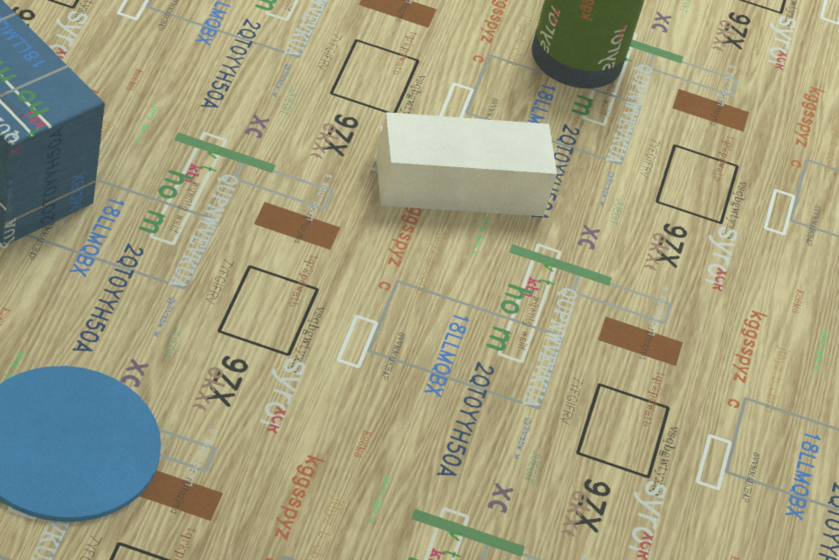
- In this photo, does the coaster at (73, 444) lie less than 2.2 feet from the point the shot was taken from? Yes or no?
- No
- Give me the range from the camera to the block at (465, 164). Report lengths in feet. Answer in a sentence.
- The camera is 4.6 feet from the block at (465, 164).
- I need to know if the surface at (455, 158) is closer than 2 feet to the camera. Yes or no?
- No
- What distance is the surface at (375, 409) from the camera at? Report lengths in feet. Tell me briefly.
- Depth: 4.3 feet.
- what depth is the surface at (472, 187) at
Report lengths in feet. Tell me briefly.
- Estimated at 4.6 feet.
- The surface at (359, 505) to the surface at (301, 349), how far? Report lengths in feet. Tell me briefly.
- About 0.3 feet, straight-line.
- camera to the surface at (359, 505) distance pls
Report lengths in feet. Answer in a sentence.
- It's 4.2 feet away.
